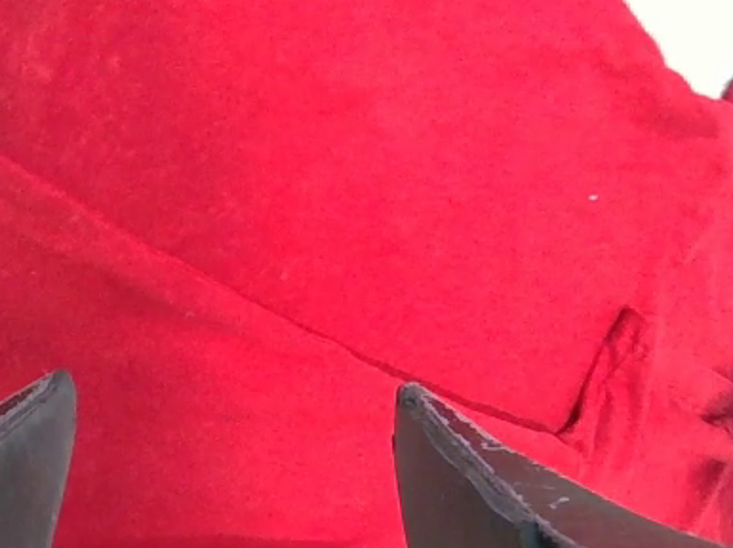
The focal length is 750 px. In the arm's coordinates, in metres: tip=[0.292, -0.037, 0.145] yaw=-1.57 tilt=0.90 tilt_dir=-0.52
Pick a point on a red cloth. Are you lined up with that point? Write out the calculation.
Red cloth: at (254, 141)
Going straight down, the gripper lands at: (50, 314)
Offset right in the picture: about 0.080 m
Offset up in the picture: about 0.063 m
Picture right, in the arm's axes = (cos(yaw), sin(yaw)) = (cos(-1.57), sin(-1.57)) = (0.001, -1.000)
Picture up, in the arm's axes = (-sin(yaw), cos(yaw)) = (1.000, 0.001)
Move = offset right * picture right + offset up * picture up = 0.080 * (0.001, -1.000) + 0.063 * (1.000, 0.001) = (0.063, -0.080) m
Target = tip + move = (0.292, -0.037) + (0.063, -0.080) = (0.355, -0.117) m
Distance to move = sqrt(0.063^2 + (-0.080)^2) = 0.102 m
Lined up (within 0.02 m)? 0.102 >= 0.02, so no
